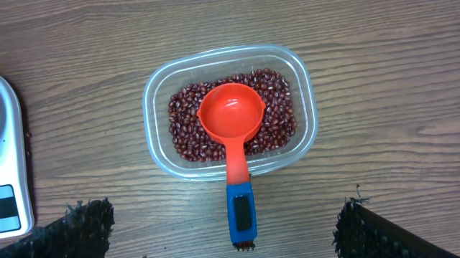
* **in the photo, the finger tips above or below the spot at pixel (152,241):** Above
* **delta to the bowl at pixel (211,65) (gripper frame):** Left: 17 millimetres, up: 32 millimetres and forward: 161 millimetres
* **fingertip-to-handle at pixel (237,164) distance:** 111 millimetres
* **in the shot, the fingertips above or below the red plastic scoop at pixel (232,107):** Below
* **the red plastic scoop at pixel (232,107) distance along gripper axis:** 168 millimetres
